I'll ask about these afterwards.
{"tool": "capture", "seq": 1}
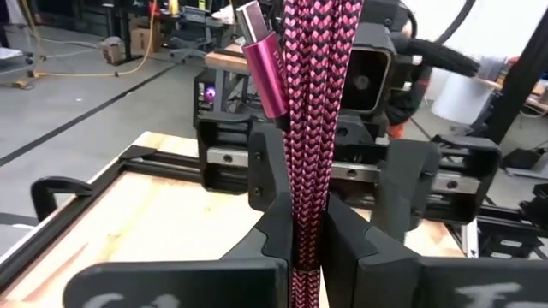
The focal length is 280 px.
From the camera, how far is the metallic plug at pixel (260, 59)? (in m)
0.07 m.
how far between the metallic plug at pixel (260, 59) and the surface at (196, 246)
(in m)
0.45 m.
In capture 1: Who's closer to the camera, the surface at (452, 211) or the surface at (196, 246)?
The surface at (452, 211).
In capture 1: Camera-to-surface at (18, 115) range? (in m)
2.34 m.
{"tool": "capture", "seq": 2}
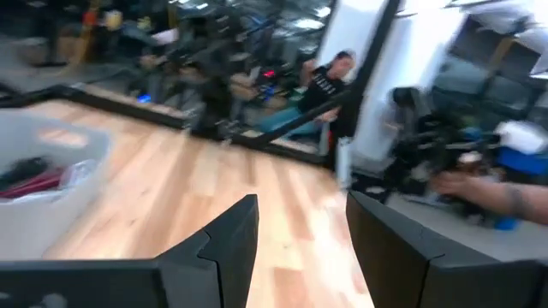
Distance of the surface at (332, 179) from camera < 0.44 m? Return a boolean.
False
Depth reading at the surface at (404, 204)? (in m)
3.45 m.
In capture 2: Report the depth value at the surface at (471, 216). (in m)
3.71 m.
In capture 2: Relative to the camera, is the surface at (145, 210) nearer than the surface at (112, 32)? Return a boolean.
True
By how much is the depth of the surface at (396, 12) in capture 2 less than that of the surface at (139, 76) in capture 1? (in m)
3.00 m.
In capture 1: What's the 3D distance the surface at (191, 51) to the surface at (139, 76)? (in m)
1.06 m.
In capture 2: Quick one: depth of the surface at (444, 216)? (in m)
3.53 m.
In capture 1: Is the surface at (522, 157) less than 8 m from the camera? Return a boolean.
True
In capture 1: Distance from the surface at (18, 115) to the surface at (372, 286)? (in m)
3.21 m.
